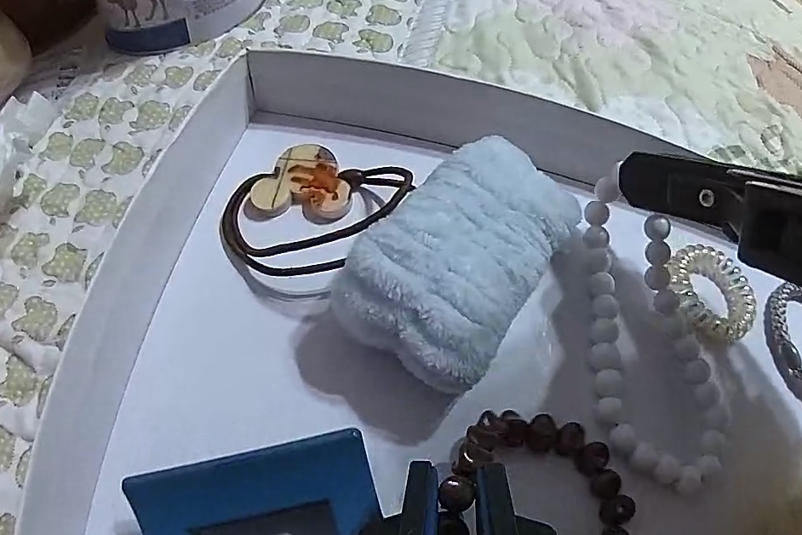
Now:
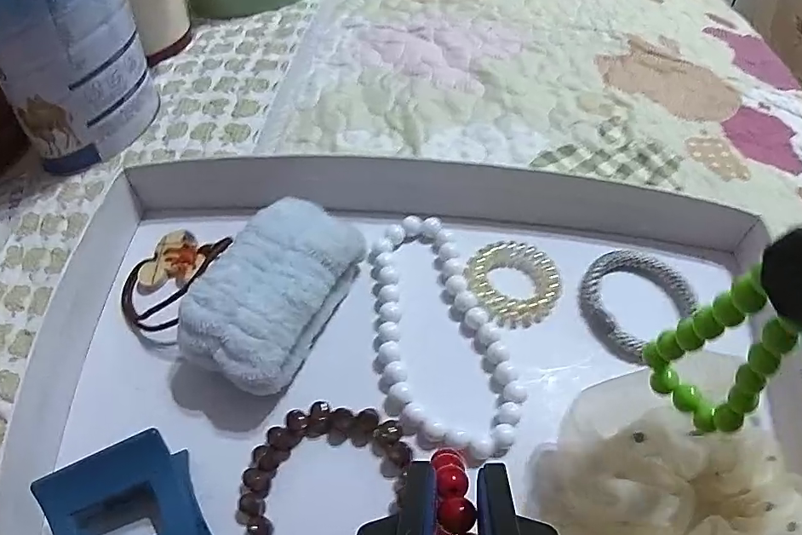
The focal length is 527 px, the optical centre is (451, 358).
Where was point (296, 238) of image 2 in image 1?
[514, 193]
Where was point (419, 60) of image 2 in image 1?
[580, 11]
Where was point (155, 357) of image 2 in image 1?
[271, 310]
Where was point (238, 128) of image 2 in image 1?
[378, 36]
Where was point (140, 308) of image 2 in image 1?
[256, 240]
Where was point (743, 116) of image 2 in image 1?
out of view
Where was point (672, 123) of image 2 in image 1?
out of view
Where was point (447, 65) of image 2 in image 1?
[609, 23]
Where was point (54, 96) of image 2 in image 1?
out of view
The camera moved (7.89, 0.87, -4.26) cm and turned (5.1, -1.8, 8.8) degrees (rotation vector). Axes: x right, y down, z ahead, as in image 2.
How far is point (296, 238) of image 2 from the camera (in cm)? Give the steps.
In image 1: (514, 193)
Lens distortion: too large to triangulate
Depth by eye ≈ 20.0 cm
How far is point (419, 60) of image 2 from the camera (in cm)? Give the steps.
In image 1: (580, 11)
Lens distortion: too large to triangulate
Depth by eye ≈ 32.5 cm
